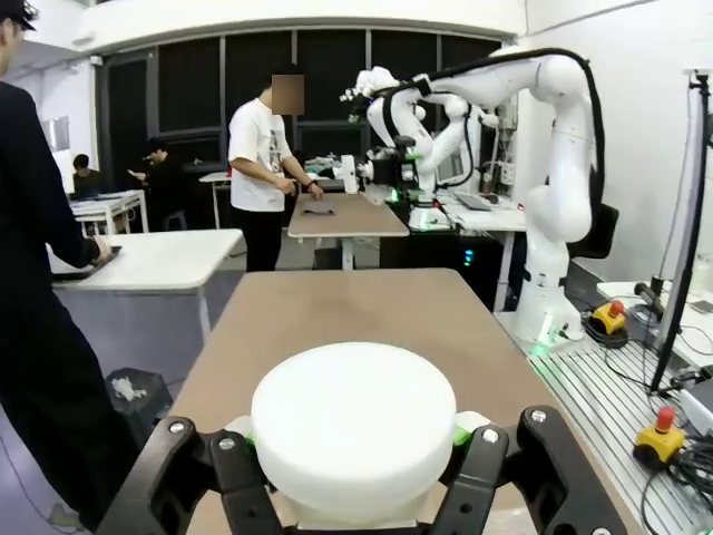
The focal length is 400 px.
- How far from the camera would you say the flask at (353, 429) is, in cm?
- 9.1 cm
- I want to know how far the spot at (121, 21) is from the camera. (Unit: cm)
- 350.4 cm
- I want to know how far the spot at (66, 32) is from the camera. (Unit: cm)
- 313.3 cm
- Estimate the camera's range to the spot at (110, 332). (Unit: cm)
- 256.5 cm
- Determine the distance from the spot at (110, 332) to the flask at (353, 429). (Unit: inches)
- 121.0 in
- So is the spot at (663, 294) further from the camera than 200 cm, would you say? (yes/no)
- No
